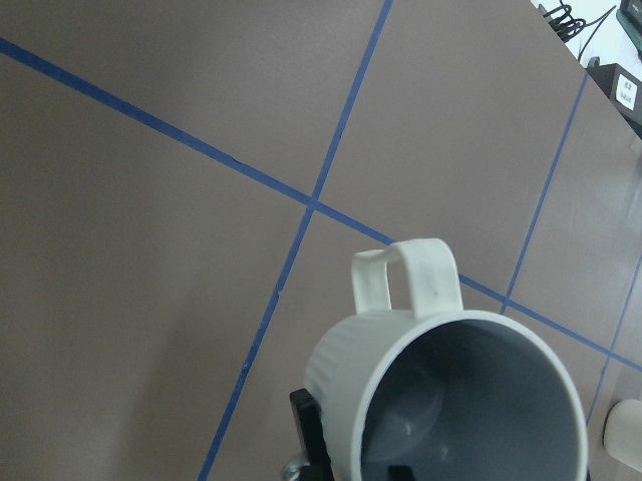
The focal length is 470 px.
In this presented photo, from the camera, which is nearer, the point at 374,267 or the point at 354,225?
the point at 374,267

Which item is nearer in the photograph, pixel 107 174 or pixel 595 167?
pixel 107 174

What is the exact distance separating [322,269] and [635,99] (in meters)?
0.812

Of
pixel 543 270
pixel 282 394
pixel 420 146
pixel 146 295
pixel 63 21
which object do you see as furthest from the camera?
pixel 543 270

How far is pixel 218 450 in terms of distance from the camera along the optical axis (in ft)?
1.583

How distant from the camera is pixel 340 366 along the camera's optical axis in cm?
19.2

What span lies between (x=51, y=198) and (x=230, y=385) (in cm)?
24.4

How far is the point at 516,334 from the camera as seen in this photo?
0.657 feet

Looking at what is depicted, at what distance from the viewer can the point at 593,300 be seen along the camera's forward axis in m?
0.877

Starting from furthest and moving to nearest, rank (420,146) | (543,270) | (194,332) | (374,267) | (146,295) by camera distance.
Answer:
(543,270)
(420,146)
(194,332)
(146,295)
(374,267)

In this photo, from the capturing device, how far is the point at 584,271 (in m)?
0.844

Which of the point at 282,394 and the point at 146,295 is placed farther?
the point at 282,394

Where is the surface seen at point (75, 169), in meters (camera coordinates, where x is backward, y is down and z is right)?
(-0.377, -0.059, -0.199)

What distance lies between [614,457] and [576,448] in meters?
1.013

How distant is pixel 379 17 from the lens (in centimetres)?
51.9

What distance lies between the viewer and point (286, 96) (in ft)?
1.542

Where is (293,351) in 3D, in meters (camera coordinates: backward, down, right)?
(-0.518, 0.120, -0.031)

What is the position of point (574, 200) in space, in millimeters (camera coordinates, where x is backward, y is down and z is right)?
(-791, -72, 429)

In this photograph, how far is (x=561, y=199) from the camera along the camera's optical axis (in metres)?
0.770

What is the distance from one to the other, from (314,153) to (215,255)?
0.493 ft

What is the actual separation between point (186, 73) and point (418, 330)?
33.6 centimetres

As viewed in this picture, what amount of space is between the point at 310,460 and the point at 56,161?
0.311 meters

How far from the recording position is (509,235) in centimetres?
70.5
